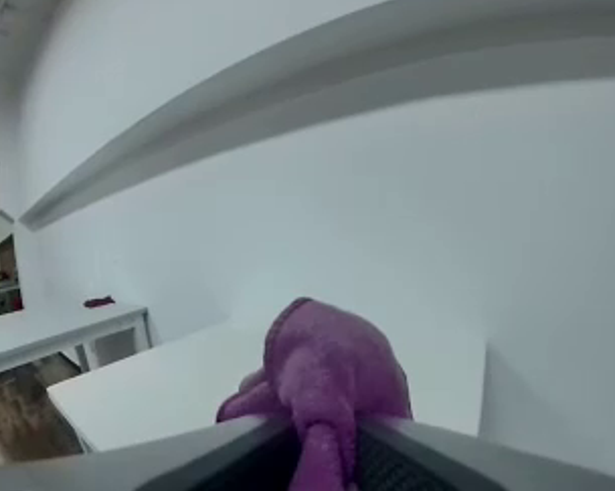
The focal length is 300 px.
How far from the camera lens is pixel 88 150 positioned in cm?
123.5

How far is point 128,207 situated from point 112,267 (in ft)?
1.296

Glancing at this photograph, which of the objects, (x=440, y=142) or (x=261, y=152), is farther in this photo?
(x=261, y=152)

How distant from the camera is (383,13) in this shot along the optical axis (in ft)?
1.717

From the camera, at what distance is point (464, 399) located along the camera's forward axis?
1.316ft

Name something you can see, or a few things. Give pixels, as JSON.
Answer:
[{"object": "purple cloth", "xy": [324, 346]}]

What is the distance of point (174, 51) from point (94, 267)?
1.374m

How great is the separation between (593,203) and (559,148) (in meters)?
0.125

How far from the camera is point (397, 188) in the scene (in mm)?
667

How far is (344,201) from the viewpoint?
74.3cm

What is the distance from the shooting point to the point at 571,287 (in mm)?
478

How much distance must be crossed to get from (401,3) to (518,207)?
46.1 centimetres

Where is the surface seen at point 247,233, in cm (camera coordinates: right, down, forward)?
(-18.4, -3.8, 93.4)

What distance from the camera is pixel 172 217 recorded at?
114.1 cm

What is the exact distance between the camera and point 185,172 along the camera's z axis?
107.8cm

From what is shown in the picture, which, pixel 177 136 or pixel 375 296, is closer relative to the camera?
pixel 375 296

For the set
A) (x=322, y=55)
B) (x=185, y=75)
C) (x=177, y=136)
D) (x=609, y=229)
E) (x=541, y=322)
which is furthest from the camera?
(x=177, y=136)

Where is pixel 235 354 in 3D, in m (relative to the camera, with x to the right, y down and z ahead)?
(-0.174, 0.259, 0.693)
